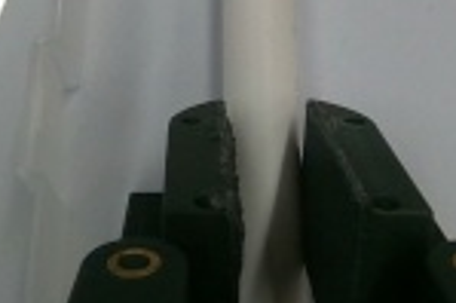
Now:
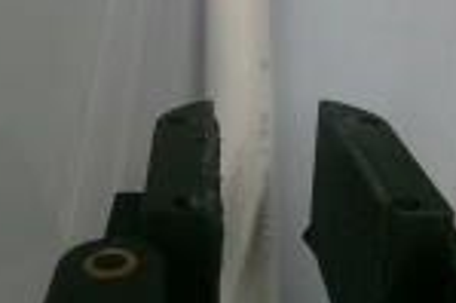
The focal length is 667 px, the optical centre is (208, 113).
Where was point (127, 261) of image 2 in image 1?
on the gripper
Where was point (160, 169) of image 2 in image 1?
on the gripper
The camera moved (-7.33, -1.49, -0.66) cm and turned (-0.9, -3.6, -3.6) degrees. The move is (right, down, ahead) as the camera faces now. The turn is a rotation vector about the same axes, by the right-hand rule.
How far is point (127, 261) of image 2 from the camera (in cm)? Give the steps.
Match in image 1: it moves with the camera, so can't triangulate
Estimated depth ≈ 7.0 cm
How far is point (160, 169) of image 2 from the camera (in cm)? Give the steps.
Match in image 1: it moves with the camera, so can't triangulate
Estimated depth ≈ 8.2 cm
